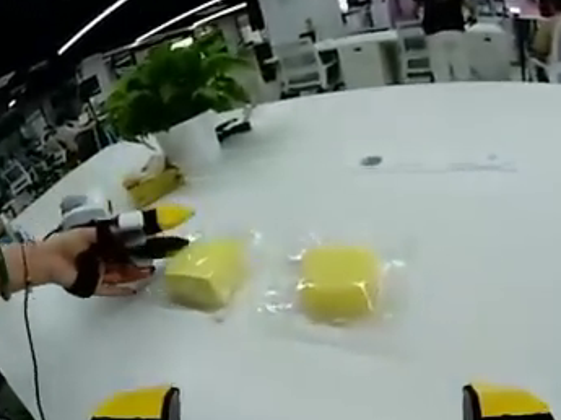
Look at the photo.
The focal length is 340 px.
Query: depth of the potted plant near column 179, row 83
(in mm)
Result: Roughly 651 mm from the viewpoint.
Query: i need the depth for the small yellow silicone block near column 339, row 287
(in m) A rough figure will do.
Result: The small yellow silicone block near column 339, row 287 sits about 0.31 m away.
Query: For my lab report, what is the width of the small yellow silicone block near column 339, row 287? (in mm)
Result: 74 mm or so.
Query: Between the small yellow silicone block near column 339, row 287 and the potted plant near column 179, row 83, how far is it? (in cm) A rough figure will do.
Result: Straight line: 61 cm.
